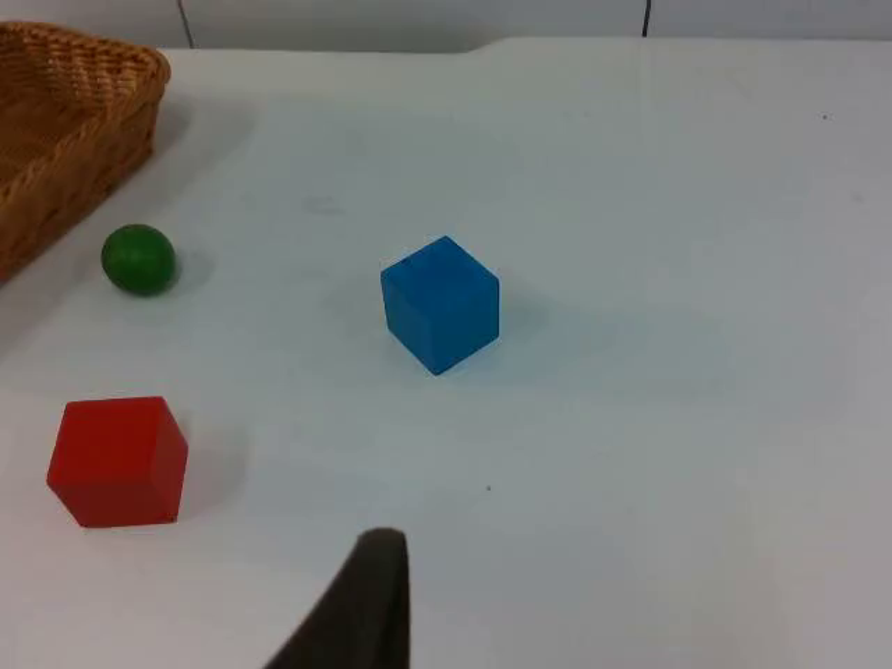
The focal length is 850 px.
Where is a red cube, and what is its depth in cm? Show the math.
Pixel: (119, 462)
Edges: (50, 466), (187, 459)
Size in pixels = √((187 − 50)² + (466 − 459)²) = 137 px
Actual size ≈ 7.0 cm
Depth = focal length × actual size ÷ size in pixels = 850 × 7.0 ÷ 137 = 43.4 cm
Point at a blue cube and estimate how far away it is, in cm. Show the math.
Pixel: (442, 301)
Edges: (412, 254), (474, 353)
Size in pixels = √((474 − 412)² + (353 − 254)²) = 117 px
Actual size ≈ 6.9 cm
Depth = focal length × actual size ÷ size in pixels = 850 × 6.9 ÷ 117 = 50.1 cm
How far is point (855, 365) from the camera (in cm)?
49.2
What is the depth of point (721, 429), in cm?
46.7
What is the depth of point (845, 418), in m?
0.469
